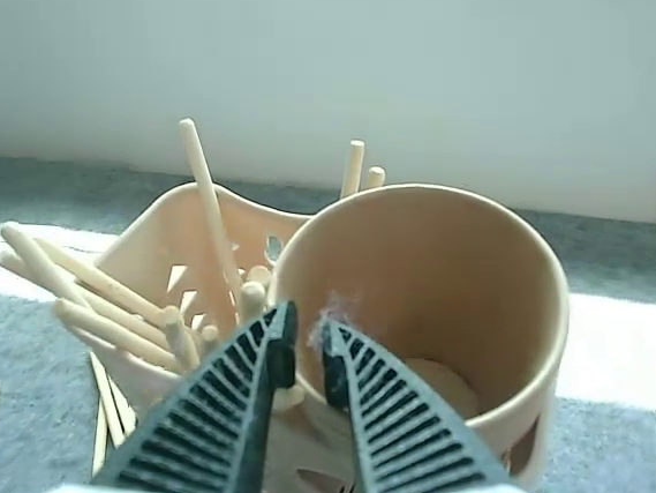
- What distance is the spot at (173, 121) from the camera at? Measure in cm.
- About 48.4cm.
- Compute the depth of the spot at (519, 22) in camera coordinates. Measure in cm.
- 43.5cm, roughly.
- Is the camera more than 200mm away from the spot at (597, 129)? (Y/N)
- Y
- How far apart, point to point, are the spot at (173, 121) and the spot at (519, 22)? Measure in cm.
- Close to 31.7cm.
